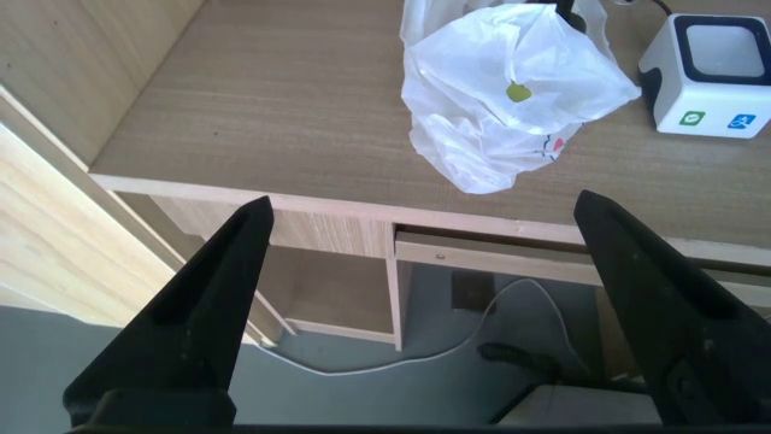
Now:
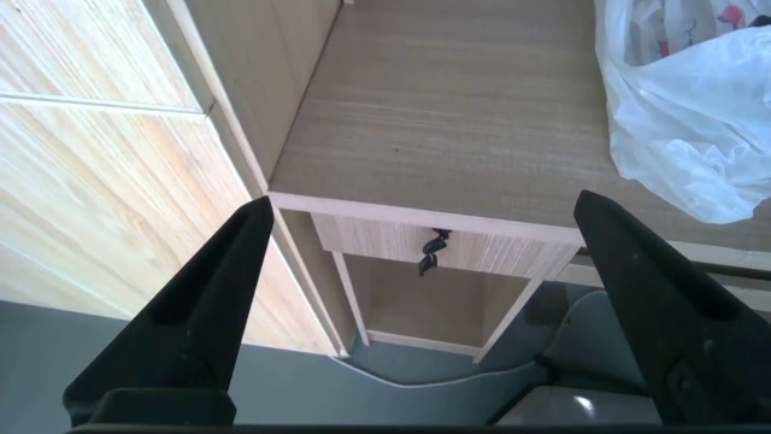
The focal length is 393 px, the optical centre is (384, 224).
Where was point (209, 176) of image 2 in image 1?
[17, 158]
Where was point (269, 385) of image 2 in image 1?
hidden
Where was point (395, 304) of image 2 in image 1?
[316, 293]
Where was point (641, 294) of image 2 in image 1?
on the gripper
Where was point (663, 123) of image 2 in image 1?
[434, 100]
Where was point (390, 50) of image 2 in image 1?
[241, 40]
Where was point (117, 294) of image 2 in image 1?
[25, 284]
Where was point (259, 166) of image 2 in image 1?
[70, 149]
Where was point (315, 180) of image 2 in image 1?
[133, 162]
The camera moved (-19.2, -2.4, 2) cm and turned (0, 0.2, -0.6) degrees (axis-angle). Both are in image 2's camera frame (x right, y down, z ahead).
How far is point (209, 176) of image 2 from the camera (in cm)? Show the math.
Match in image 1: (17, 158)
Lens distortion: small
Without the rotation = (17, 158) rotated by (0, -0.2, 0.6) degrees = (15, 154)
Shift in x = 15 - 209 = -194 px
Pixels from centre = 15 - 384 = -369 px
Depth = (focal length * move right - pixels from centre * move ahead) / shift = (393 * (-19.2) - (-369) * 2) / (-194) = (-7545.6 - (-738)) / (-194) = -6807.6 / (-194) = 35.1 cm
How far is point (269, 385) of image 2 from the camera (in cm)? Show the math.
Match in image 1: hidden, so can't triangulate
Depth by eye ≈ 93.5 cm
